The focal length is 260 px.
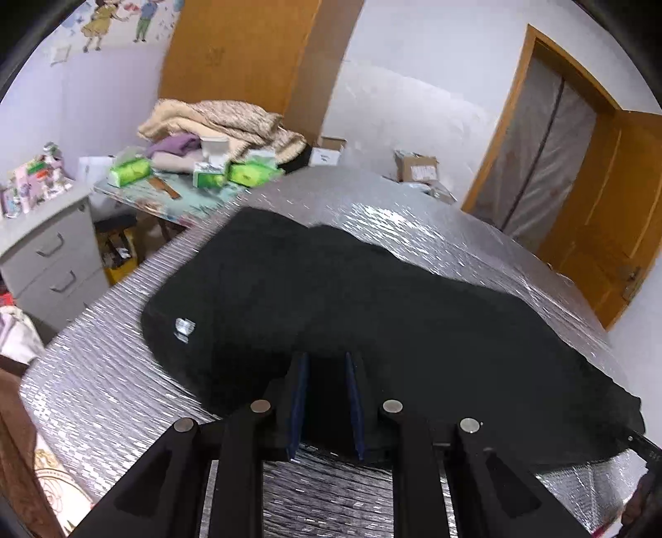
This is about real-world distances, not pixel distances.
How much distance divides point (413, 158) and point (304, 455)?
1.405 m

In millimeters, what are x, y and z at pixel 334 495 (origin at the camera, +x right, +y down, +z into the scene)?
(3, 97, 90)

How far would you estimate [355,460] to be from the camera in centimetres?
10.7

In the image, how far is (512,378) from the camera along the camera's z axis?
15.1 cm

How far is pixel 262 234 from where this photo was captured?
0.617ft

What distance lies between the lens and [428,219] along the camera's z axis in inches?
16.45

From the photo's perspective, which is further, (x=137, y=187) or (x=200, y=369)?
(x=137, y=187)

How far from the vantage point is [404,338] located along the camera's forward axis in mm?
157

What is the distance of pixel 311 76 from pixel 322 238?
3.615 feet

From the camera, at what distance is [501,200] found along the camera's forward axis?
1.421 meters

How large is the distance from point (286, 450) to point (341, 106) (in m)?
1.599

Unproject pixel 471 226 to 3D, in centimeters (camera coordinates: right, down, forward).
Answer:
(31.7, -13.9, 48.8)

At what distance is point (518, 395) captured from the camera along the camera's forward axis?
14.1cm

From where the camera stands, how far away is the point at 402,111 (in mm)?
1127

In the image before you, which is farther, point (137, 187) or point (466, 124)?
point (466, 124)

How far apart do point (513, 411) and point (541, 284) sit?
41.3cm

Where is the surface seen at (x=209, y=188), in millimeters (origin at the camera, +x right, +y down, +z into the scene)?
(-324, -272, 594)

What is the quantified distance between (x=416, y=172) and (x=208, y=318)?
1337 millimetres

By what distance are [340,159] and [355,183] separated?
0.994 m

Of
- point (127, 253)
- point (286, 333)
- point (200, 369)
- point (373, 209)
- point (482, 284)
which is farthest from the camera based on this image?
point (127, 253)

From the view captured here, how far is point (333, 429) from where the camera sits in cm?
11.3

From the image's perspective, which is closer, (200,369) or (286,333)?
(200,369)

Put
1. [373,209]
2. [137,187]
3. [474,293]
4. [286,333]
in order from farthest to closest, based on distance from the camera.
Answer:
[137,187]
[373,209]
[474,293]
[286,333]
